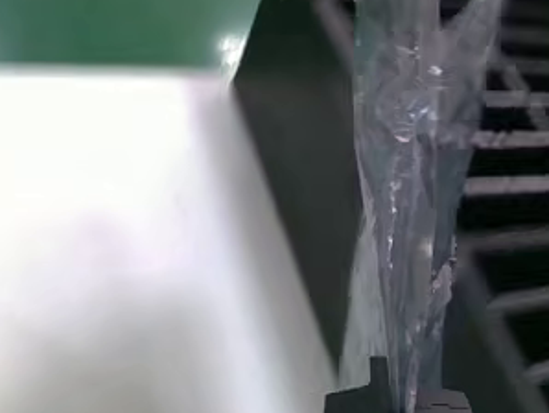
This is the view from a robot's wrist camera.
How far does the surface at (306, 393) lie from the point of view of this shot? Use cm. 45.0 centimeters from the camera.
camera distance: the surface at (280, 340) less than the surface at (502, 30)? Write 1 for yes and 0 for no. 1
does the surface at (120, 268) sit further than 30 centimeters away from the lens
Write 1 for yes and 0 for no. 1
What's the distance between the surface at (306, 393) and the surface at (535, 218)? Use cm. The distance is about 17.9 centimeters.
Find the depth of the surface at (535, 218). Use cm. It's roughly 45.2 centimeters from the lens.
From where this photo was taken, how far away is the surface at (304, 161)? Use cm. I'd estimate 48.8 centimeters.
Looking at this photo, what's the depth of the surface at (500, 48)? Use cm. The surface at (500, 48) sits about 54.5 centimeters away.
